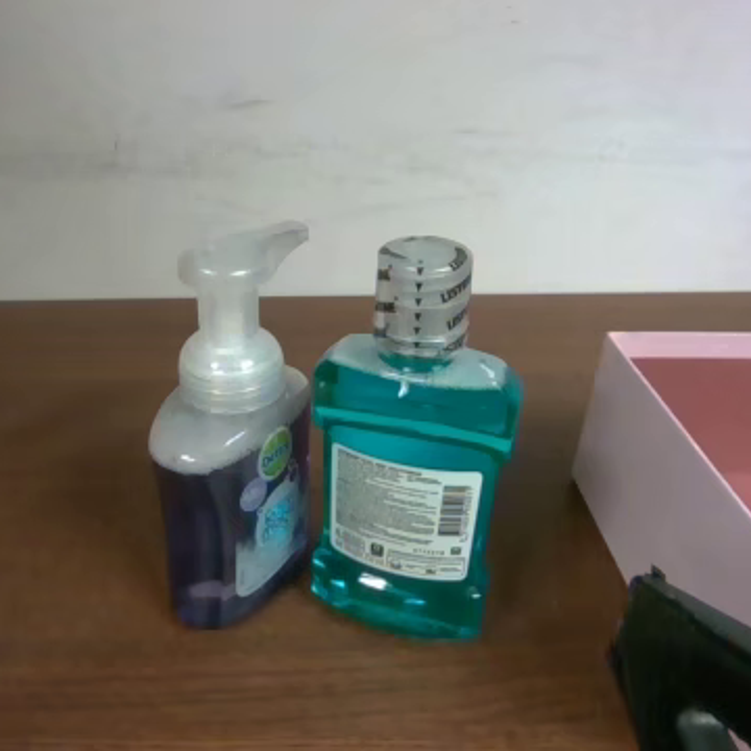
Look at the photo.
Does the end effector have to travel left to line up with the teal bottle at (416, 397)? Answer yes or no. no
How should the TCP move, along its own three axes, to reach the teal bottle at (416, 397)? right 4.2 centimeters / down 3.8 centimeters / forward 13.7 centimeters
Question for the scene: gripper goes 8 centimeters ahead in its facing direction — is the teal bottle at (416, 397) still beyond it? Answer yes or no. yes
